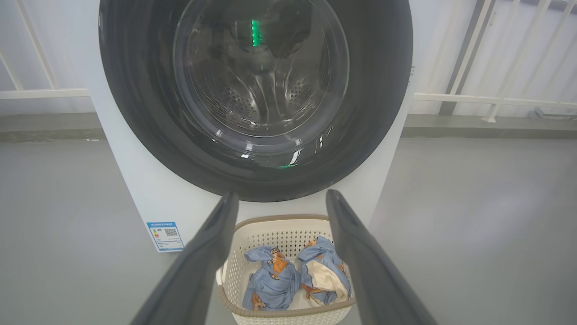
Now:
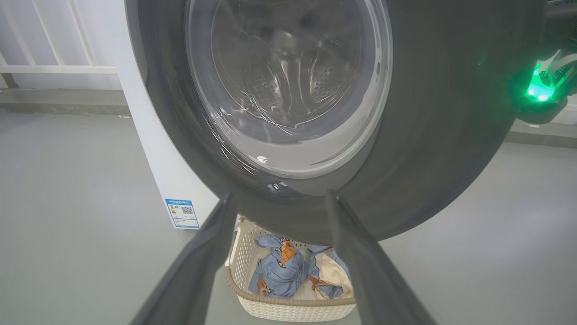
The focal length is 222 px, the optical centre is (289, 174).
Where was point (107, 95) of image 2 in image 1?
[72, 118]
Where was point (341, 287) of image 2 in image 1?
[334, 291]
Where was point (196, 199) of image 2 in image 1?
[179, 220]
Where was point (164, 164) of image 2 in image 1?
[143, 186]
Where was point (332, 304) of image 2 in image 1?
[328, 310]
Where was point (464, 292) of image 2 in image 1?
[448, 282]
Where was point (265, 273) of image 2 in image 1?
[258, 287]
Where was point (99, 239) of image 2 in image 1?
[75, 273]
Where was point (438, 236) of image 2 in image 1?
[418, 231]
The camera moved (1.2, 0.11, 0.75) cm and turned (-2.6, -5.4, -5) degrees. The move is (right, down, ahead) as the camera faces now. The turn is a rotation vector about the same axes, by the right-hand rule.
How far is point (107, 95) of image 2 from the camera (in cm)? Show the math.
Match in image 1: (72, 118)
Lens distortion: too large to triangulate
Estimated depth: about 132.1 cm
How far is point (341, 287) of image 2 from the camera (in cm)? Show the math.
Match in image 1: (334, 291)
Lens distortion: small
Corrected for the turn = (334, 291) rotated by (2.6, 5.4, 5) degrees = (345, 285)
Parallax in x = 345 - 341 = 4 px, too small to triangulate
Estimated depth: about 48.0 cm
